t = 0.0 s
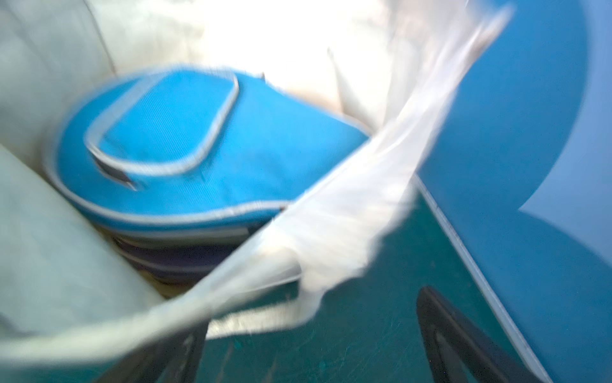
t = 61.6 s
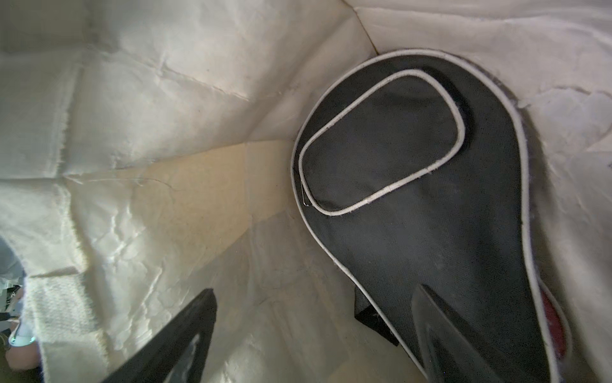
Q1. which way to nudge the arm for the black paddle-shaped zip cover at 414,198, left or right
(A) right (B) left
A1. (A) right

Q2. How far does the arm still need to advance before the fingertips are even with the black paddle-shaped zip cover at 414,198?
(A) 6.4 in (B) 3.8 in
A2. (B) 3.8 in

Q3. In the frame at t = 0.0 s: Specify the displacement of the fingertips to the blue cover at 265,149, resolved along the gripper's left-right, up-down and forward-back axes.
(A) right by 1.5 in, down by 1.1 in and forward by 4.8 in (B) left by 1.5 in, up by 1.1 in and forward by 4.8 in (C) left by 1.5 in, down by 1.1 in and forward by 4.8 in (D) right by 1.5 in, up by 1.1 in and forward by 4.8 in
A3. (B) left by 1.5 in, up by 1.1 in and forward by 4.8 in

